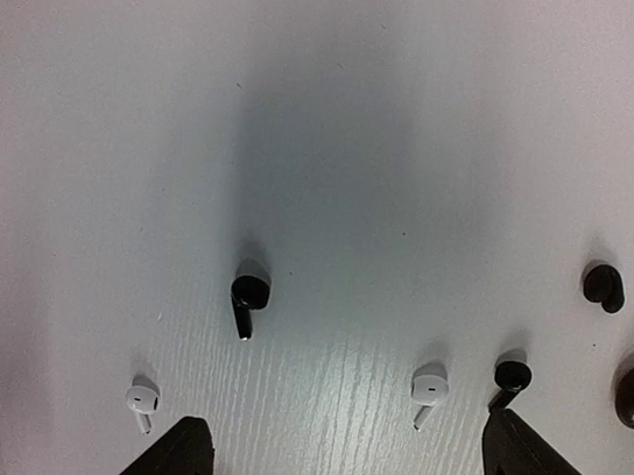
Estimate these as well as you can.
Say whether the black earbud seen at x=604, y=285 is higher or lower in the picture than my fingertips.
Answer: higher
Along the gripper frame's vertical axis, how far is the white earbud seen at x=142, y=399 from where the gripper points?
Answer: 0.072 metres down
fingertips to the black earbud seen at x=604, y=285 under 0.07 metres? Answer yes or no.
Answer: no
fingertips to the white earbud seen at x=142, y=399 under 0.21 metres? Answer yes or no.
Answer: yes
